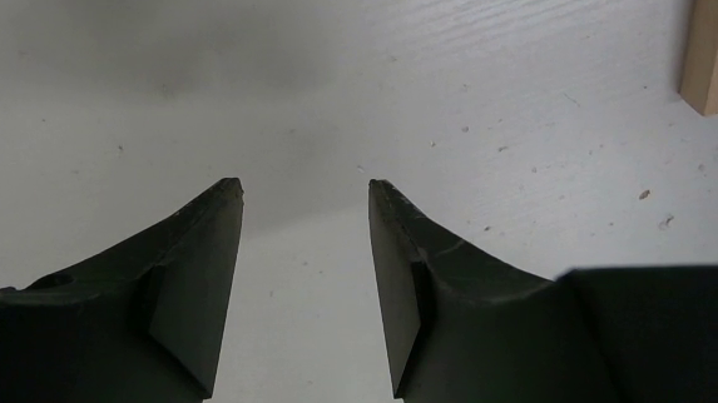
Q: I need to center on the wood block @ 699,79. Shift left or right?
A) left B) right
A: B
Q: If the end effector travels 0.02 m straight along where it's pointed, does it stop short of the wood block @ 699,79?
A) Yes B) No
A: A
